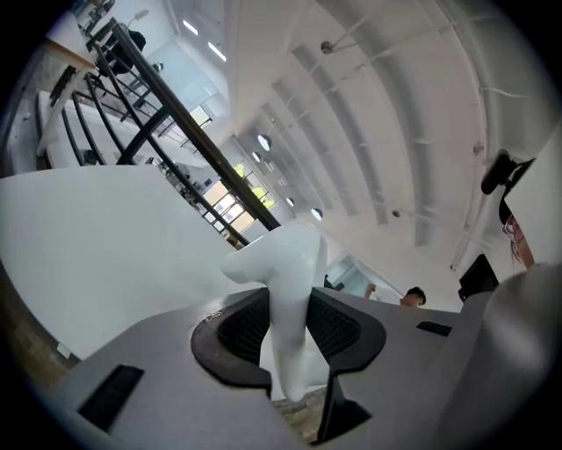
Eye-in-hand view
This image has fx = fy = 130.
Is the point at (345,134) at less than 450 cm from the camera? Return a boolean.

True

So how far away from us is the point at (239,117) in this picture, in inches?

155.4 in

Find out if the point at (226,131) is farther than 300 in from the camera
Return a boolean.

False

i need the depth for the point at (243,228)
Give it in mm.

6239 mm

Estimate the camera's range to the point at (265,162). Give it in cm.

600.2 cm

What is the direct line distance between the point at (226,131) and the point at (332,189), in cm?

494.8 cm

